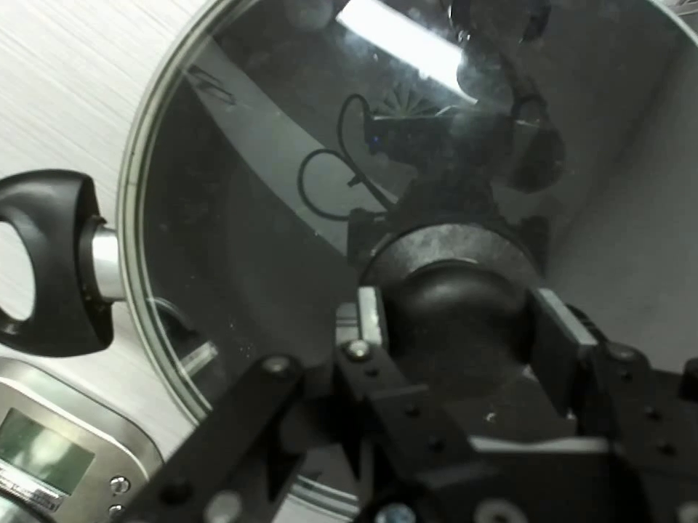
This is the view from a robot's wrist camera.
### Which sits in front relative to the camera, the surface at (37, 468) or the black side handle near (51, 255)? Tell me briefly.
Going with the black side handle near (51, 255).

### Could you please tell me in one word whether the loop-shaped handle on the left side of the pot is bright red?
Black

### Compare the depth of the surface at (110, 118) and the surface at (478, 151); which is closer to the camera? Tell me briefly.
The surface at (478, 151), I think.

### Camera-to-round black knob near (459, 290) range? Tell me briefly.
It's 0.155 m away.

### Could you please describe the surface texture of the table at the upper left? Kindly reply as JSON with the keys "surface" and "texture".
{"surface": "table", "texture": "fine brushed lines"}

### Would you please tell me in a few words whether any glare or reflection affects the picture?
Yes, bright reflections on the glass.

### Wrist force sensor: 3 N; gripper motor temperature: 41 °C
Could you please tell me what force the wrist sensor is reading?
The wrist force sensor is reading 3 N.

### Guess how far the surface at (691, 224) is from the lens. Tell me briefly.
Approximately 0.192 m.

